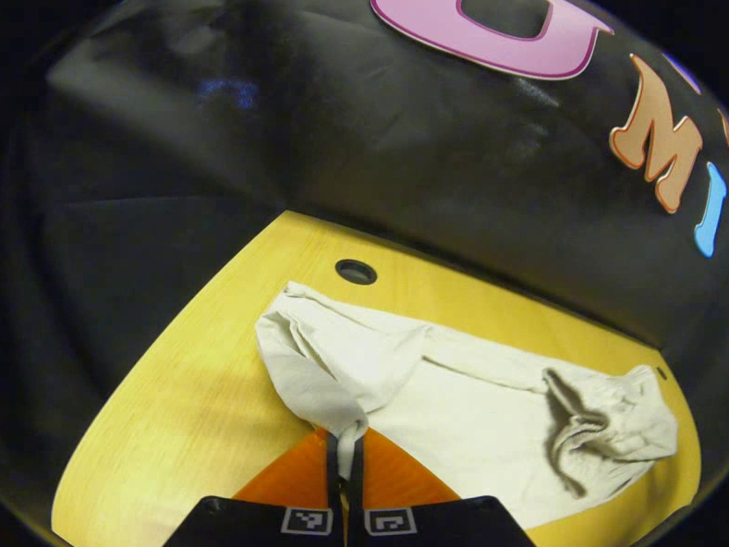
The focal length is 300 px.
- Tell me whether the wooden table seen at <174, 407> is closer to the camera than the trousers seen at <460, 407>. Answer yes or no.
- Yes.
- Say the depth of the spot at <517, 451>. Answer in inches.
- ~7.1 inches.
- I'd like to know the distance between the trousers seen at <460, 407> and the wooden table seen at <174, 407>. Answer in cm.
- ~22.0 centimetres.
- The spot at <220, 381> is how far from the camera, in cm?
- ~18.1 centimetres.
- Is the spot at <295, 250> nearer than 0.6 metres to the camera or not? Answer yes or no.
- Yes.
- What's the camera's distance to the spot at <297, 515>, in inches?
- ~2.1 inches.
